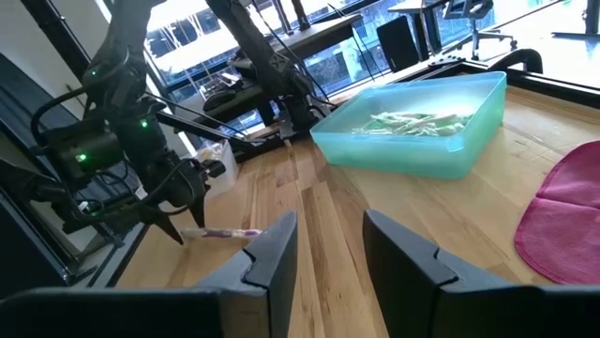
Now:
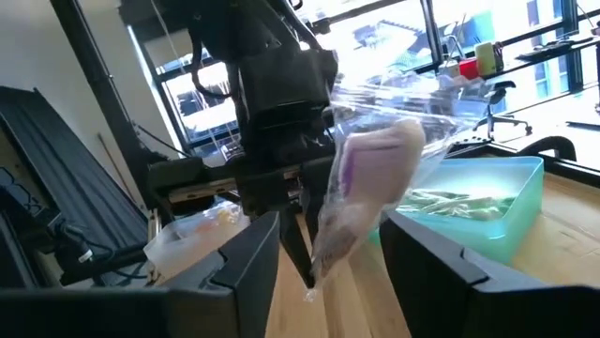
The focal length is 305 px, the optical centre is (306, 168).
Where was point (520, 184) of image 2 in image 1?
[482, 99]
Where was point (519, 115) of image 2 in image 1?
[506, 29]
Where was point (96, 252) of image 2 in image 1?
[90, 201]
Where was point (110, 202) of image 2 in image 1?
hidden
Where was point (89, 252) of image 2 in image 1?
[84, 202]
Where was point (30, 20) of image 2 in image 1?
out of view
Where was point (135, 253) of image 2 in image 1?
[127, 199]
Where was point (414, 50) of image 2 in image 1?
out of view
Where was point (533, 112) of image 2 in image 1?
[520, 24]
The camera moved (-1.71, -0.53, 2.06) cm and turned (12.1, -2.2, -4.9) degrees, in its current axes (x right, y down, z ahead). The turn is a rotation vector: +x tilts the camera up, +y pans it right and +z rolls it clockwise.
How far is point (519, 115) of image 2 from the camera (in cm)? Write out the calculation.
Match in image 1: (506, 29)
Lens distortion: small
With the camera's turn undone = (506, 29) rotated by (-12.1, 2.2, 4.9) degrees = (518, 115)
Parallax in x = 518 − 519 = -1 px, too small to triangulate
Estimated depth ≈ 346.1 cm
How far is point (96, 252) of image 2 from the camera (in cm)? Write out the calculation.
Match in image 1: (90, 201)
Lens distortion: small
With the camera's turn undone = (90, 201) rotated by (-12.1, 2.2, 4.9) degrees = (94, 248)
Parallax in y = 248 − 252 = -4 px, too small to triangulate
Estimated depth ≈ 73.5 cm
